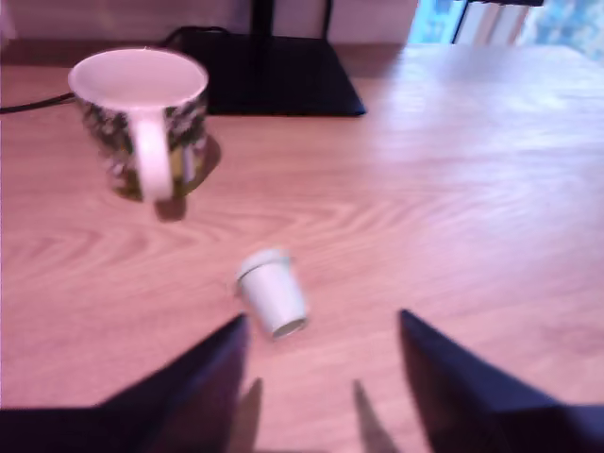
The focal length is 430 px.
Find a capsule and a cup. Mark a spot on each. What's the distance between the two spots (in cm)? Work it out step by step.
Capsule: at (272, 293), depth ≈ 24.0 cm
Cup: at (142, 124), depth ≈ 25.8 cm
Gap in the image plane ≈ 12.7 cm
Depth gap = 25.8 - 24.0 = 1.8 cm
Distance = √(gap in the image plane² + depth gap²) = √(12.7² + 1.8²) = 12.8 cm
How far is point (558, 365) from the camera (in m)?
0.258
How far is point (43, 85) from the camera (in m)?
0.408
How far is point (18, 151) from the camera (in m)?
0.335
